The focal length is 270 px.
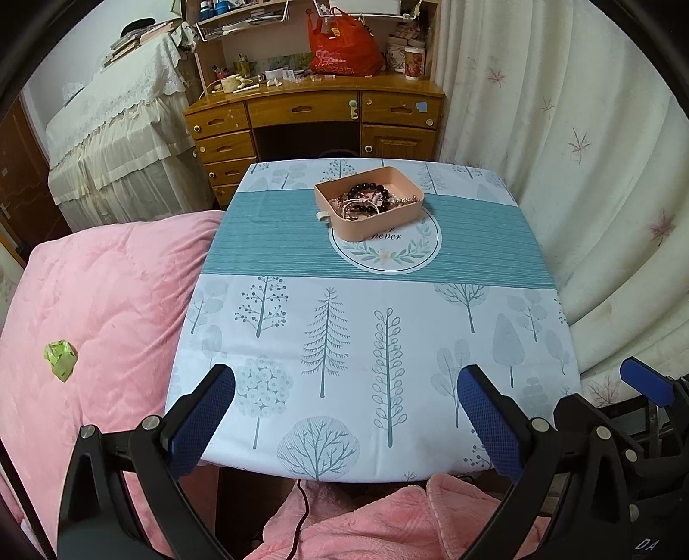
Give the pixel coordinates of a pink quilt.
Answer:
(99, 302)

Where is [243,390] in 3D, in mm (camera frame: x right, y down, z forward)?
(-134, 133, 324)

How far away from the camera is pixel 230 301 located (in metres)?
0.399

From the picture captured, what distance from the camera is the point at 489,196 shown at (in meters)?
0.522

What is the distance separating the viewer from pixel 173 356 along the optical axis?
1.668 feet

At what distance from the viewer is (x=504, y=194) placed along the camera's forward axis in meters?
0.528

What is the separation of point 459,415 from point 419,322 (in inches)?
5.67

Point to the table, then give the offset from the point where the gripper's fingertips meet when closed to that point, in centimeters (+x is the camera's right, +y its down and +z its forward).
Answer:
(345, 345), offset (0.3, 3.7, 22.5)

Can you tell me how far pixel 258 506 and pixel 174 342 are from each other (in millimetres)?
708

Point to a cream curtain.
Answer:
(581,151)

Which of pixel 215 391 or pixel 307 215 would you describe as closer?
pixel 215 391

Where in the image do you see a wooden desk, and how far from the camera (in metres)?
(315,116), 0.952 metres

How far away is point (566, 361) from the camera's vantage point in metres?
0.314

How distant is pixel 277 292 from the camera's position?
15.90 inches

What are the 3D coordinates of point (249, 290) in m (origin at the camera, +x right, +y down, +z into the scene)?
(-0.151, -0.002, 0.408)

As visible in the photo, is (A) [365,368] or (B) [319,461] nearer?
(B) [319,461]

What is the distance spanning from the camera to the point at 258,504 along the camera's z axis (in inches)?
28.03

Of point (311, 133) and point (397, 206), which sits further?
point (311, 133)

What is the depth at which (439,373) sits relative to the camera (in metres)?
0.328

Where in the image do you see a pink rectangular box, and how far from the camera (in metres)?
(379, 222), 0.437 metres

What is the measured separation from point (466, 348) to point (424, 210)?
285mm

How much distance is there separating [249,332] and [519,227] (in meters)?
0.565
